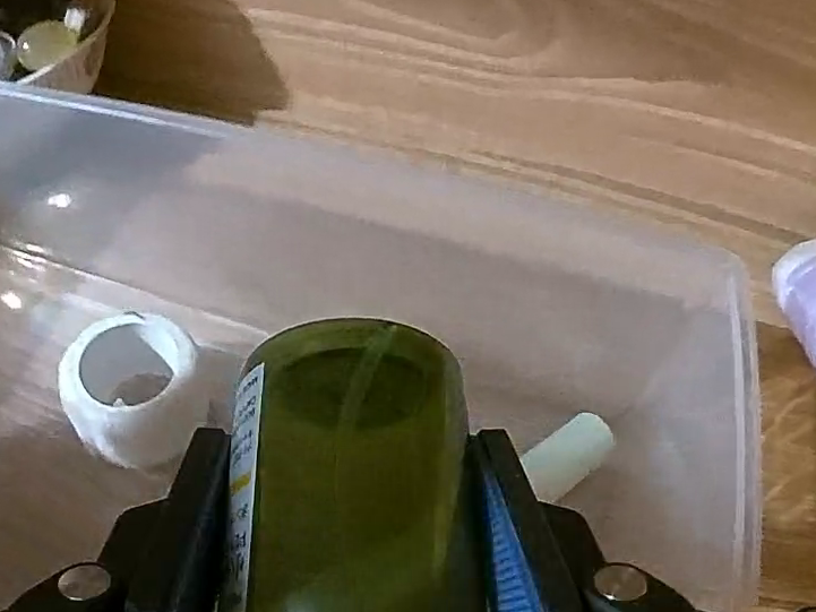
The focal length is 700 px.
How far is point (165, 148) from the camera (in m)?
0.17
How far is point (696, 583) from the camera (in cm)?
11.3
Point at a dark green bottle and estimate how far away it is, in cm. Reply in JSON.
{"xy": [354, 546], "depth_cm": 8.7}
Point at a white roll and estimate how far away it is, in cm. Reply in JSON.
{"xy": [109, 373], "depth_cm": 17.9}
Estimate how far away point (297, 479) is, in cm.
9.4
